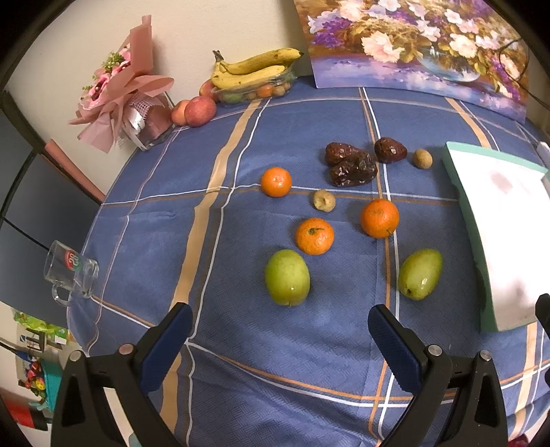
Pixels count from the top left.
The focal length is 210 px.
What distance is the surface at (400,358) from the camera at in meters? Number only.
0.067
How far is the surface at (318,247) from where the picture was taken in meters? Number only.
0.188
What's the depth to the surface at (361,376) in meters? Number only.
0.142
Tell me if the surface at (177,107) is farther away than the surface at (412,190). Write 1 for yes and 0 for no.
1
